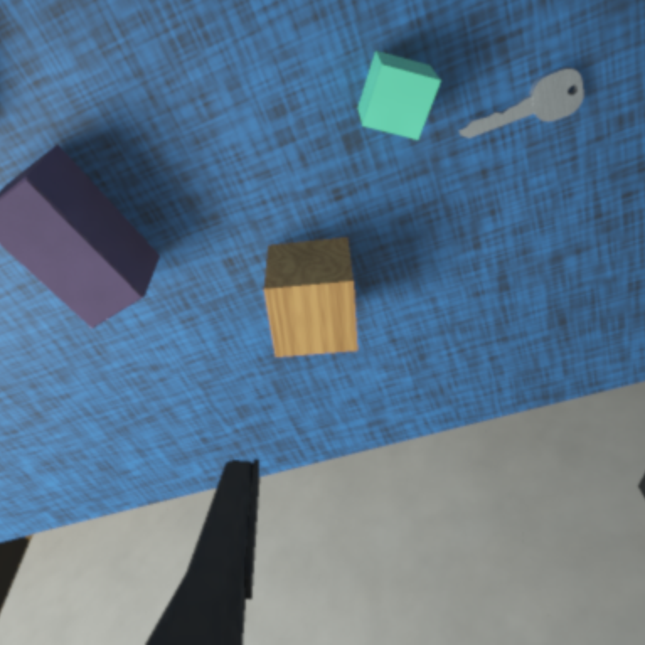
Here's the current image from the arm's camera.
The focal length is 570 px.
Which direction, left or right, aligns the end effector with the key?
Right

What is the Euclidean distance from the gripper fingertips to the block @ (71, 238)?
0.179 m

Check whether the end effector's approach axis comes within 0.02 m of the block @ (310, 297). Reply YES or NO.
NO

